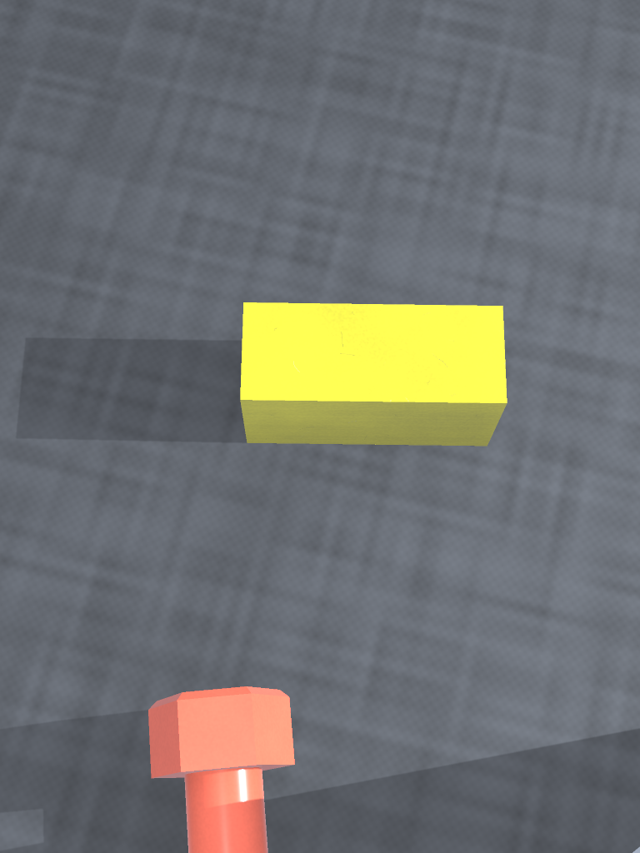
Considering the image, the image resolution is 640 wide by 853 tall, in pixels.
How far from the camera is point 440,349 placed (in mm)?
312

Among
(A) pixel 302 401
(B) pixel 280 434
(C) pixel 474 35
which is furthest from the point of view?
(C) pixel 474 35

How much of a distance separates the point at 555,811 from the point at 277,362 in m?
0.138

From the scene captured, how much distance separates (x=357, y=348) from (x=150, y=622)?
94 millimetres

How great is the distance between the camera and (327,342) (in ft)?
1.026

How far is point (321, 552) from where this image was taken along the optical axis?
1.087 ft

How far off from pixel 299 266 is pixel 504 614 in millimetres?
120

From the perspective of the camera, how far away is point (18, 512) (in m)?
0.334

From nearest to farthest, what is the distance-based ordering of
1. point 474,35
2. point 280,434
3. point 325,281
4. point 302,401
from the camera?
1. point 302,401
2. point 280,434
3. point 325,281
4. point 474,35

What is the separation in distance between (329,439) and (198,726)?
0.092m

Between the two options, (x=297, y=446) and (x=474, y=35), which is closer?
(x=297, y=446)

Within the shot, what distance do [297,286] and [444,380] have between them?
2.72 inches

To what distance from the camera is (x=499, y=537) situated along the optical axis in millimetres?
333

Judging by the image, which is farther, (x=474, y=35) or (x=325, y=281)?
(x=474, y=35)

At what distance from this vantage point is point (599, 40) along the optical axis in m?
0.387

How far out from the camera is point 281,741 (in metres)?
0.295

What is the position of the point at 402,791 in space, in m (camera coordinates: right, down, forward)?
(0.022, 0.096, 0.311)

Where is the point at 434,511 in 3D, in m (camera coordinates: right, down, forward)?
(0.032, 0.024, 0.336)

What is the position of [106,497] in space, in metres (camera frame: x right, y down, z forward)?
(-0.060, 0.020, 0.336)

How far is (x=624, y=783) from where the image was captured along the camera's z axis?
0.312 m

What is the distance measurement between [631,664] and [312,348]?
4.80 inches

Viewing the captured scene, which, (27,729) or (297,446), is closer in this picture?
(27,729)

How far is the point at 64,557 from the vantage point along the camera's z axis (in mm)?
330
